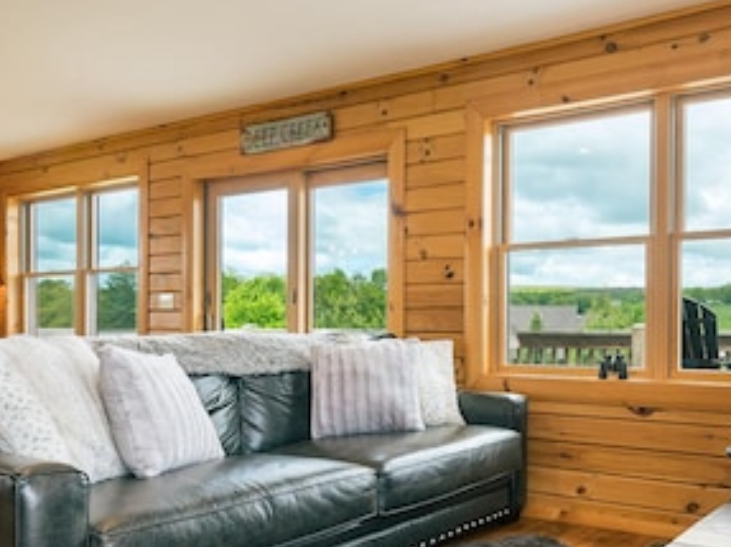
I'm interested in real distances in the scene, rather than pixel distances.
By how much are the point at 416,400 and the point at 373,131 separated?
6.02 ft

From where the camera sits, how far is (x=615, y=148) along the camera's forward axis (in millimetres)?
3485

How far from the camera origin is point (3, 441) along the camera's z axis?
232 cm

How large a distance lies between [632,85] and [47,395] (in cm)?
263

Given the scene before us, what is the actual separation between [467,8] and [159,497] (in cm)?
241

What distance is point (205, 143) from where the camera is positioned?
552 cm

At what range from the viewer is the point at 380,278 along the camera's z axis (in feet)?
14.8

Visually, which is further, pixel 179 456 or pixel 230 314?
pixel 230 314

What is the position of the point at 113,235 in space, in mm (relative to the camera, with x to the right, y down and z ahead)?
(-1878, -280, 6437)

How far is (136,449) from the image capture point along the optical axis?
252 centimetres

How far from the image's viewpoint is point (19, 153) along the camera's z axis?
23.3 feet

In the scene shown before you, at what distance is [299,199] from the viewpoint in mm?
4950

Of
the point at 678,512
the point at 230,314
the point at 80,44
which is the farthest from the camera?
the point at 230,314

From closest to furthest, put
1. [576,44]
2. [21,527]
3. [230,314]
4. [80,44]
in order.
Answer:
[21,527], [576,44], [80,44], [230,314]

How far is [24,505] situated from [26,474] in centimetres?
7

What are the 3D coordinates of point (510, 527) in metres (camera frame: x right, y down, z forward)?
(0.68, 1.19, 3.32)

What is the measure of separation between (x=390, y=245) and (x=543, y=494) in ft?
5.46

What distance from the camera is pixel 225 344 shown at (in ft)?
10.5

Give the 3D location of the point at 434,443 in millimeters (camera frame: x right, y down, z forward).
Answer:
(290, 691, 2945)

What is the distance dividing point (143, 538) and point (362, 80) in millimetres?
3122

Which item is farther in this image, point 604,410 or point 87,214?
point 87,214

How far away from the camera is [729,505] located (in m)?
2.52

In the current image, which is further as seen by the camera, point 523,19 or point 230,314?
point 230,314
